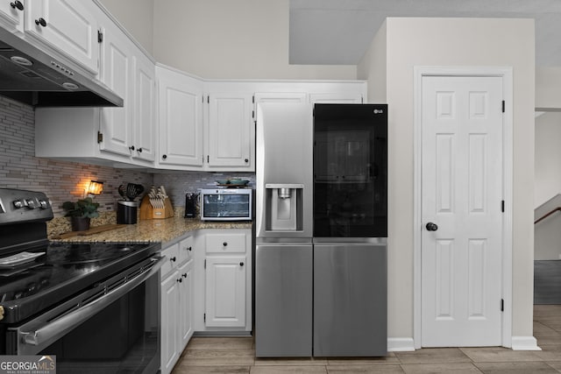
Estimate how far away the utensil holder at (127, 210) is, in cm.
278.9
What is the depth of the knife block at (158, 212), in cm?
321.3
